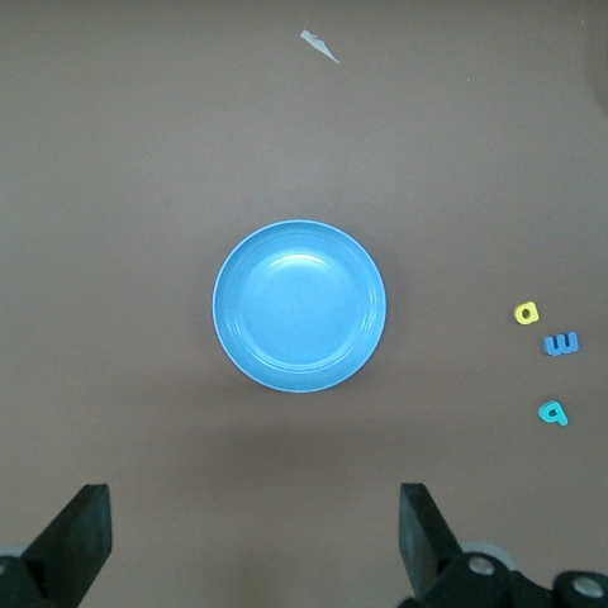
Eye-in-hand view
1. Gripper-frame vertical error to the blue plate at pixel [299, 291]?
Shift 4.6 cm up.
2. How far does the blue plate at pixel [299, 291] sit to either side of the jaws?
2.4 cm right, roughly.
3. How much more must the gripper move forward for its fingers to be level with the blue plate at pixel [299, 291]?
41.9 cm forward.
